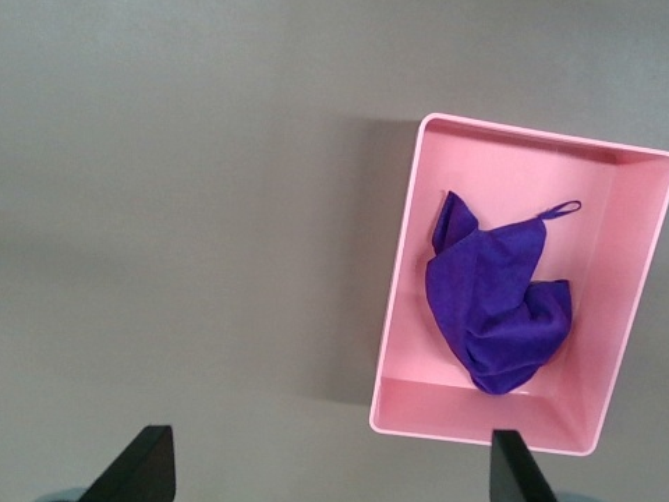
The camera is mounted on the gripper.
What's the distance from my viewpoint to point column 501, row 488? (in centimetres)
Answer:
13.4 cm
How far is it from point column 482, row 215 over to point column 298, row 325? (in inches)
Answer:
9.5 in
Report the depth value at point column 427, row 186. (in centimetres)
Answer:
57.6 cm
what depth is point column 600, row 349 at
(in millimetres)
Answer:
549 mm
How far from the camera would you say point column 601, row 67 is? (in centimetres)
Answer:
53.6 cm
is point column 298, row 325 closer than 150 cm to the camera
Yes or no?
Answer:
yes
